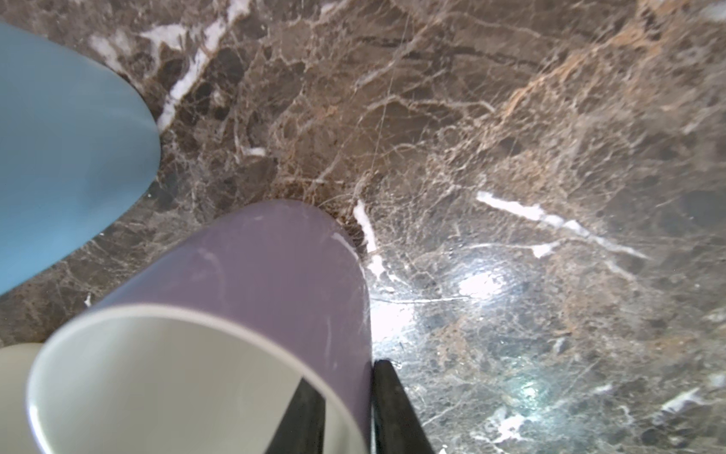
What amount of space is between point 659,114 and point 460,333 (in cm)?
12.4

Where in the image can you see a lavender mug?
(250,260)

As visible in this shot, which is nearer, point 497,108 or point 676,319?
point 497,108

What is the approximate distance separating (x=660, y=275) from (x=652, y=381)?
6.4 centimetres

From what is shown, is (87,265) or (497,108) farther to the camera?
(87,265)

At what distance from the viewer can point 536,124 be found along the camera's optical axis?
0.121 m

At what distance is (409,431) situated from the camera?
0.067 metres

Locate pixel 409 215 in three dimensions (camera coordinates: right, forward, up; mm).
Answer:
(22, 138, 5)

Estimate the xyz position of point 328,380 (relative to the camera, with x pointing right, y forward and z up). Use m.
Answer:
(-0.008, 0.066, -0.032)

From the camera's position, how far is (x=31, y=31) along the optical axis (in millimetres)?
113

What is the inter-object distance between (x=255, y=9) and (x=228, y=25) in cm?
1.3

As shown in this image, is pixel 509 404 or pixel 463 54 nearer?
pixel 463 54

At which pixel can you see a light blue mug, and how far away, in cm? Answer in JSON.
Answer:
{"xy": [28, 158], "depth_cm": 6.9}

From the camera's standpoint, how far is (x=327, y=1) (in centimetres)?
10.7

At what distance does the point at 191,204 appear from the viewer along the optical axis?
0.458 feet

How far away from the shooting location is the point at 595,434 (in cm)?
18.4

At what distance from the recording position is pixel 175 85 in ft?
0.392

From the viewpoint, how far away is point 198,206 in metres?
0.140
